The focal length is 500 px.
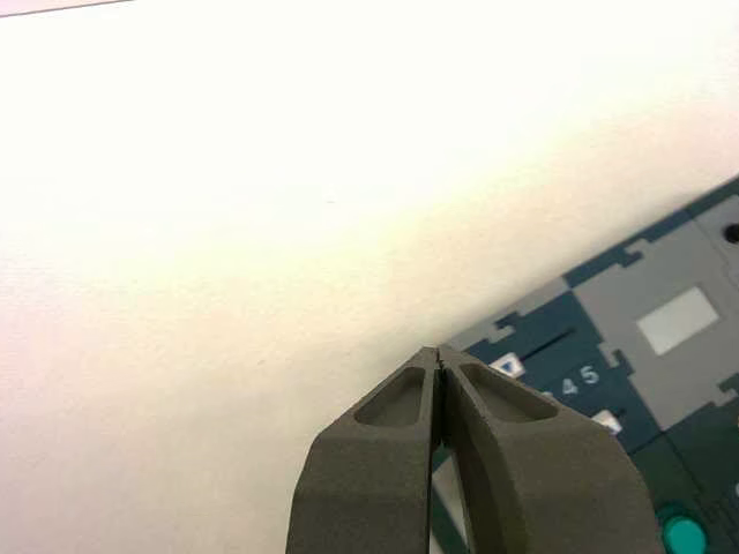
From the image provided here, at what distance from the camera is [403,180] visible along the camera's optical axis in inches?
16.62

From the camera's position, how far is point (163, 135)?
0.443 metres

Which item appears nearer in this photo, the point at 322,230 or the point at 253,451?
the point at 253,451

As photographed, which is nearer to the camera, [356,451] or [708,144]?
[356,451]

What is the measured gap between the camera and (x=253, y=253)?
412 millimetres

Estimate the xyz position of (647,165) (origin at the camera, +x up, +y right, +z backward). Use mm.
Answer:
(97, 240, -416)

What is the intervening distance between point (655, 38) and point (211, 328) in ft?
1.554

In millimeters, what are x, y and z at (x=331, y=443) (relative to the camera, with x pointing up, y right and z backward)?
(-27, -6, -82)

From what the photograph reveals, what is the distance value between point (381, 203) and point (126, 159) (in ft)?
0.724

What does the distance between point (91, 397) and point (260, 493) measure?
14.7cm

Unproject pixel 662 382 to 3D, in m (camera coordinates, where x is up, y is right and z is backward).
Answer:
(-0.064, 0.177, -0.288)

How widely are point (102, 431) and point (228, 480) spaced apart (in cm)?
10.2

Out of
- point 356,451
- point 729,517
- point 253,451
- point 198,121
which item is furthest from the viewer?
point 198,121

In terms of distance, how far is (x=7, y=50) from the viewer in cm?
47.3

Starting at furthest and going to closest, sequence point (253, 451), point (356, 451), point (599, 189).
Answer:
1. point (599, 189)
2. point (253, 451)
3. point (356, 451)

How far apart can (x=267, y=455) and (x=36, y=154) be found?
0.323 metres

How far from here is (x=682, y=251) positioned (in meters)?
0.309

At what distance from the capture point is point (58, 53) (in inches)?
18.49

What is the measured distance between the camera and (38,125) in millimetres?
451

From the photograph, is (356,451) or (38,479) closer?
(356,451)

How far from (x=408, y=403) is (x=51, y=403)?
0.387 meters

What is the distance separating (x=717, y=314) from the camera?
29.7 cm

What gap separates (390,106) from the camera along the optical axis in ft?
1.448
